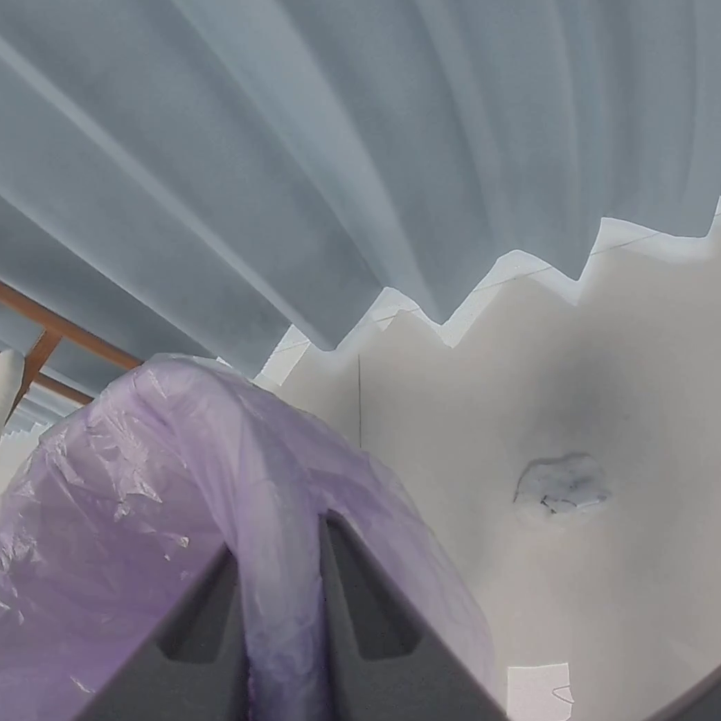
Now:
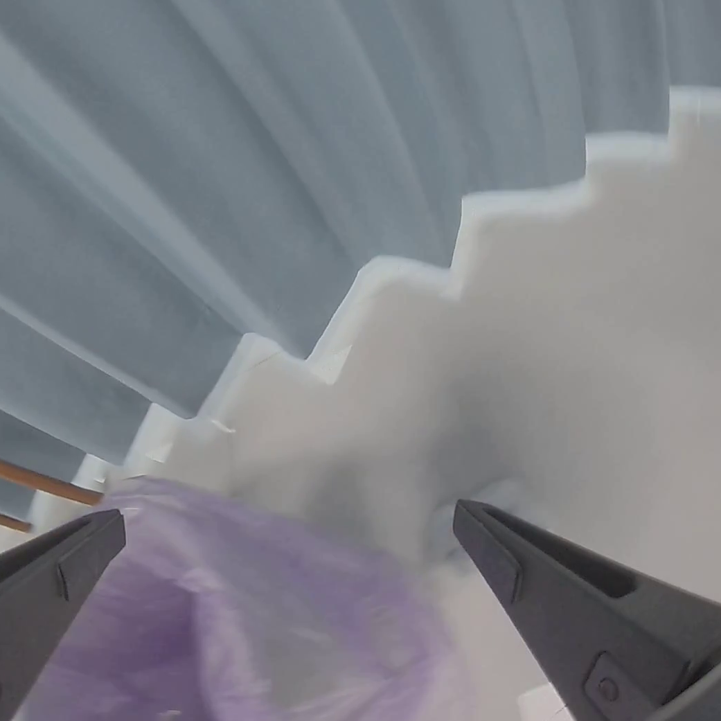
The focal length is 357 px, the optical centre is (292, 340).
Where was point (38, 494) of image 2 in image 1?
hidden
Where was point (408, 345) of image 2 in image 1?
[529, 332]
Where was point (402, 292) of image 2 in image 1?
[531, 285]
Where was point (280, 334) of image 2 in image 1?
[426, 295]
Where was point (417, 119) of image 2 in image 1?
[591, 158]
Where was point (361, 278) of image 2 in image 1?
[499, 264]
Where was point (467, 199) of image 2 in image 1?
[605, 220]
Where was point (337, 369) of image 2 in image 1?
[459, 336]
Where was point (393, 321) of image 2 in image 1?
[520, 308]
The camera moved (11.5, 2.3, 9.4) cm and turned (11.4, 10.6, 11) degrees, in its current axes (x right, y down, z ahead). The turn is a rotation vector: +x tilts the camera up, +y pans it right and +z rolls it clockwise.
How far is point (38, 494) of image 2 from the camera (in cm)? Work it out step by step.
Match in image 1: hidden, so can't triangulate
Estimated depth ≈ 68.6 cm
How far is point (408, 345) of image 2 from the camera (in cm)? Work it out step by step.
Match in image 1: (529, 332)
Lens distortion: too large to triangulate
Estimated depth ≈ 42.7 cm
